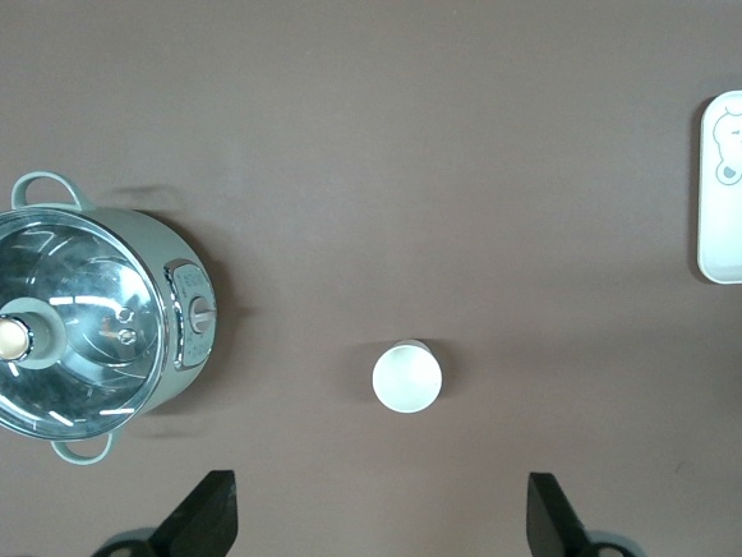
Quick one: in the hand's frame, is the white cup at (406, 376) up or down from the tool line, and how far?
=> You'd move 42 millimeters down.
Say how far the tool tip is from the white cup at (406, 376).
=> Distance is 384 millimeters.
